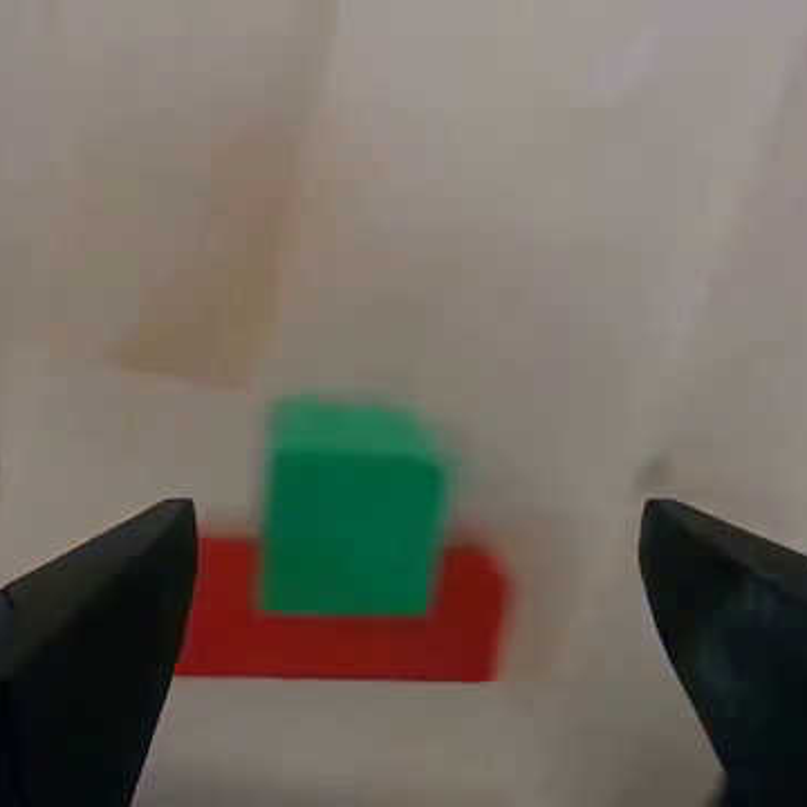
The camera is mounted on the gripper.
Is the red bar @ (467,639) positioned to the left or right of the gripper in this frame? right
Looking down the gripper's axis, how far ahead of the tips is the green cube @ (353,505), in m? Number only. 0.026
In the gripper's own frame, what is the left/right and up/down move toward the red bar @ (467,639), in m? right: 0.016; down: 0.056
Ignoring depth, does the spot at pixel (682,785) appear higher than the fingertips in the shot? no
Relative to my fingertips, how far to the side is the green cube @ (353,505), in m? left: 0.011
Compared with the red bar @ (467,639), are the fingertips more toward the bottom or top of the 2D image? top
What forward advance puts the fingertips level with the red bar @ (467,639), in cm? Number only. 4.9
